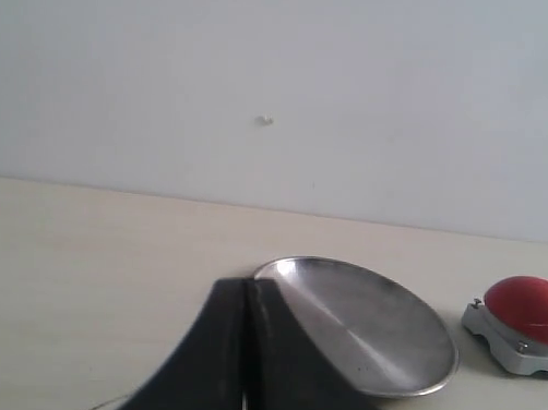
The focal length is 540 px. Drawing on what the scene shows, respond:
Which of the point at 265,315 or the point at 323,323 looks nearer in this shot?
the point at 265,315

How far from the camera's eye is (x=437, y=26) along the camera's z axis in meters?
0.671

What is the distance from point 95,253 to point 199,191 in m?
0.199

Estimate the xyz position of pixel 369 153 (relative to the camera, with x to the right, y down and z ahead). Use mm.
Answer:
(129, -71, 734)

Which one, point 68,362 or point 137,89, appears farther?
point 137,89

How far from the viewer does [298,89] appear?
672 mm

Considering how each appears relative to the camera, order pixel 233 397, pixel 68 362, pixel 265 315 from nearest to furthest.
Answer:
1. pixel 233 397
2. pixel 265 315
3. pixel 68 362

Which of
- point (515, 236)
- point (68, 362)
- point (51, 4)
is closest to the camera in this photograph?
point (68, 362)

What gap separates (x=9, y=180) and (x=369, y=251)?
1.496ft

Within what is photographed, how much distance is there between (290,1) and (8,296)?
433 millimetres

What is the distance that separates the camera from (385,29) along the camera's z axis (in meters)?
0.659

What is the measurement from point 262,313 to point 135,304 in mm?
405

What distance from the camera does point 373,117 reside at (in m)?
0.711

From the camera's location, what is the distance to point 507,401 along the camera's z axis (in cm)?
48.2

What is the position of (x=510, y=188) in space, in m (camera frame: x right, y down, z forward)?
(0.341, -0.026, 0.806)

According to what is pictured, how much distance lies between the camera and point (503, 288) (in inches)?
21.92

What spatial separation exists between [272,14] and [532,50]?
13.67 inches

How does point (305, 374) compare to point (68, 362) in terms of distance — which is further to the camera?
point (68, 362)

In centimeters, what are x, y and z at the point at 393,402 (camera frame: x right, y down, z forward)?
(9.4, 15.6, 44.6)

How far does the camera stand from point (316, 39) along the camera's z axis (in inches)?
25.49

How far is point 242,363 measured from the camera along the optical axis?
3.82 inches

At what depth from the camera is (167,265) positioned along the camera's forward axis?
551 millimetres

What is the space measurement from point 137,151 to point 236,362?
0.613m
